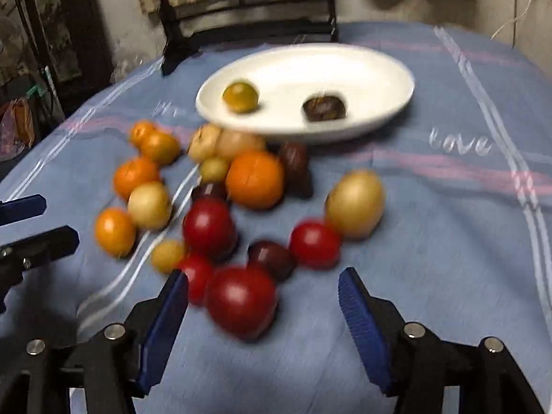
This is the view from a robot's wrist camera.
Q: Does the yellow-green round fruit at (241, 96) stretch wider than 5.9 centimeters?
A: No
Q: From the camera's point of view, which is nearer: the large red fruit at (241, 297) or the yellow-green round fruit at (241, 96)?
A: The large red fruit is nearer the lens.
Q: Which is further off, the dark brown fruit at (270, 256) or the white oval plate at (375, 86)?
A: The white oval plate is farther.
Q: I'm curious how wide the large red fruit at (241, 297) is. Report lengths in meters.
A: 0.037 meters
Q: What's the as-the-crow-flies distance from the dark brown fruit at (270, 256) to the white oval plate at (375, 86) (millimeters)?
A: Straight line: 268 millimeters.
